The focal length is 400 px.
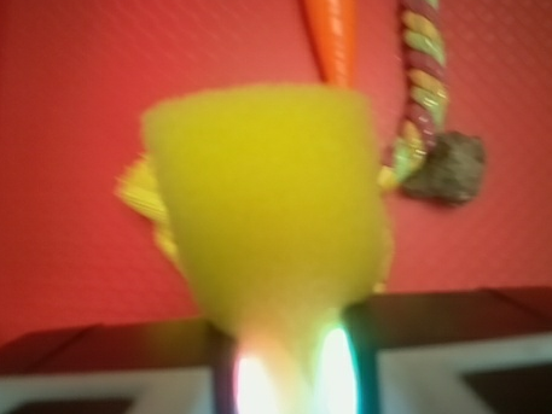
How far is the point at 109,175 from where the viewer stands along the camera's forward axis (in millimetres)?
213

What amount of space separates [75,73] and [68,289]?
0.117 meters

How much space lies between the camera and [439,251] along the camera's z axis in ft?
0.672

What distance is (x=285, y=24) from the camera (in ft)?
0.693

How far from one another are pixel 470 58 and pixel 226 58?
13.2 cm

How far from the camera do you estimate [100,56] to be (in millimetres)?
216

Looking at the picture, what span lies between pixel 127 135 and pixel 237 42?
7.7 cm

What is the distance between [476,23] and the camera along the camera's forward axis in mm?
207

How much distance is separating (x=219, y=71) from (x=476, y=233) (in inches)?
6.35

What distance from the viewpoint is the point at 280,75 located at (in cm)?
21.1

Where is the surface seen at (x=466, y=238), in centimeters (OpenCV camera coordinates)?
(10.0, 1.7, 20.4)

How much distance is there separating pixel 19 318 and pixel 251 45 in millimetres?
193

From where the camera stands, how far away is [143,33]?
21.5 centimetres

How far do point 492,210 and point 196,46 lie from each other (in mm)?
181

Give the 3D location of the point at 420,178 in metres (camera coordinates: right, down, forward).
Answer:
(0.070, -0.014, 0.190)

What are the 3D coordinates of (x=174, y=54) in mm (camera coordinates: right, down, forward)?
(-55, -82, 214)

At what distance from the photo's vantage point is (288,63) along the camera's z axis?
211mm

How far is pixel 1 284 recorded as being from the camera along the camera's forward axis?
214mm
